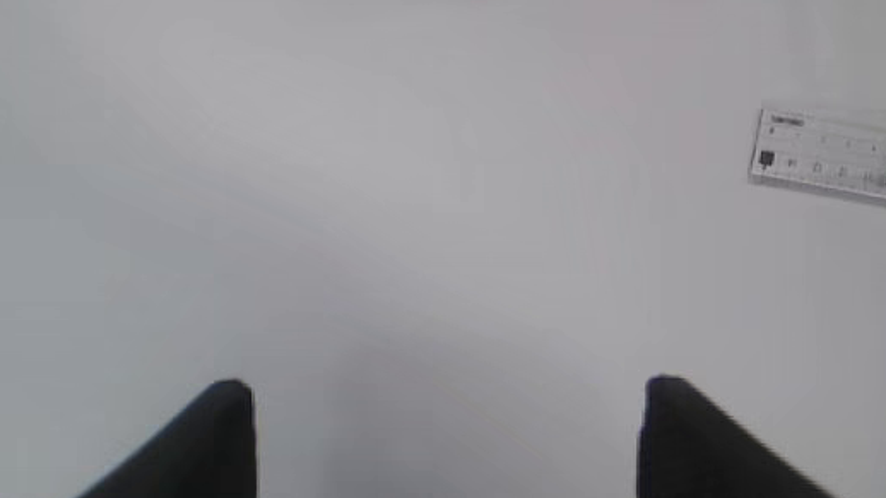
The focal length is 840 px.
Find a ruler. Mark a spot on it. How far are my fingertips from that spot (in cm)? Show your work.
Where the fingertips would meet: pixel (449, 439), depth ≈ 12.0 cm
Ruler: pixel (861, 161), depth ≈ 32.3 cm
Ahead = object depth − fingertip depth = 32.3 − 12.0 = 20.3 cm
Right of the fingertips ≈ 16.1 cm
Down from the fingertips ≈ -5.3 cm
Straight-line distance = √(ahead² + right² + down²) = √(20.3² + 16.1² + (-5.3)²) = 26.4 cm
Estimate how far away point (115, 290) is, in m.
0.282
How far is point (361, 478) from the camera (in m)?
0.299
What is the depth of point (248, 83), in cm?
28.6
